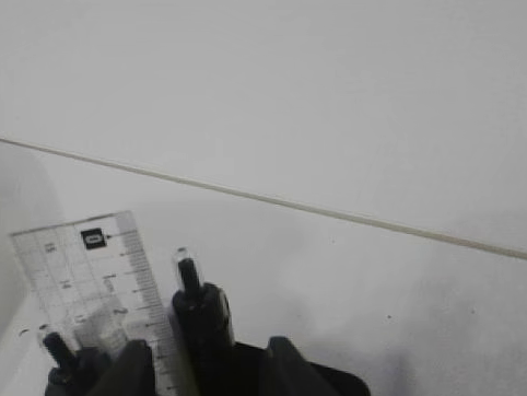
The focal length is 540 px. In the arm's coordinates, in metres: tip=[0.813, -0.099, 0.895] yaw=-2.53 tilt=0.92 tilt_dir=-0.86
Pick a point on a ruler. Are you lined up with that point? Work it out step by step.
Ruler: at (88, 270)
Spot straight below the gripper: (206, 364)
Gap right in the image ≈ -0.025 m
Gap up in the image ≈ 0.018 m
Image right, in the arm's axes = (cos(yaw), sin(yaw)) = (cos(-2.53), sin(-2.53)) = (-0.819, -0.574)
Image up, in the arm's axes = (-sin(yaw), cos(yaw)) = (0.574, -0.819)
Move = gap right * image right + gap up * image up = -0.025 * (-0.819, -0.574) + 0.018 * (0.574, -0.819) = (0.031, 0.000) m
Target = tip + move = (0.813, -0.099) + (0.031, 0.000) = (0.844, -0.099) m
Length of the move = sqrt(0.031^2 + 0.000^2) = 0.031 m
Lined up (within 0.02 m)? 0.031 >= 0.02, so no
